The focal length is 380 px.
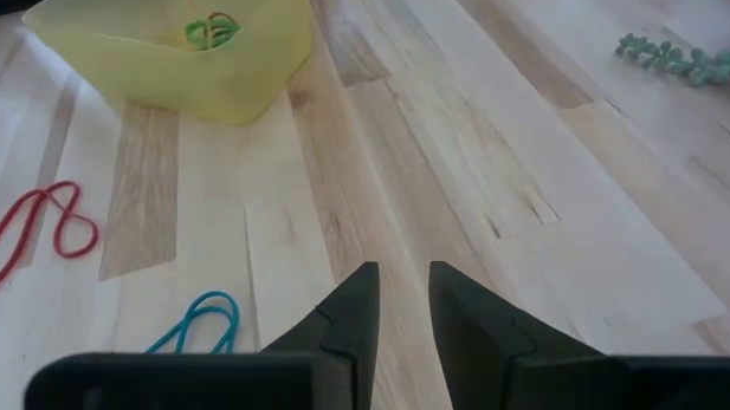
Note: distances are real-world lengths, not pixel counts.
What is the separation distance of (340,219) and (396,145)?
68mm

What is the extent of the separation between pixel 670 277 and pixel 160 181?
309 mm

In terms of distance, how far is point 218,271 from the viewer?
0.220 metres

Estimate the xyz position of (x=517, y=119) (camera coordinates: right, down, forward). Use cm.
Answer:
(10.5, -5.9, 26.5)

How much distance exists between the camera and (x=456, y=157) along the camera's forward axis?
251 millimetres

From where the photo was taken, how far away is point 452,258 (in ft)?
0.687

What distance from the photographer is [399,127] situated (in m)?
0.272

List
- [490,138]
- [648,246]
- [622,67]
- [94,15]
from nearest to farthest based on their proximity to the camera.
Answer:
[648,246], [490,138], [622,67], [94,15]

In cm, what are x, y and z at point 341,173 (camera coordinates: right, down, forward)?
(-1.6, -2.1, 25.4)

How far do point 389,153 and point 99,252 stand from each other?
0.192 meters

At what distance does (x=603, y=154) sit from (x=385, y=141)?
0.140m

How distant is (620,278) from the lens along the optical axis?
7.57 inches

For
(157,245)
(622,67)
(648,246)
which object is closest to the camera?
(648,246)

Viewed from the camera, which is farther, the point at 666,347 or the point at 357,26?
the point at 357,26

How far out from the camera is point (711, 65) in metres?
0.257

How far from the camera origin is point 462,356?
79mm

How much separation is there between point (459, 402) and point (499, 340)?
0.089ft

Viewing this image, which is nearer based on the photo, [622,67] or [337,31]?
[622,67]

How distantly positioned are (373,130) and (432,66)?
0.084m

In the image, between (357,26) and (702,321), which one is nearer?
(702,321)

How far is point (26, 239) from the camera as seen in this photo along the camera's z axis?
0.812 ft

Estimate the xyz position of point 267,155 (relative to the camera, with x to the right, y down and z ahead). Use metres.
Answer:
(-0.068, -0.035, 0.270)

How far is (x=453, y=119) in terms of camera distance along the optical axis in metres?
0.272
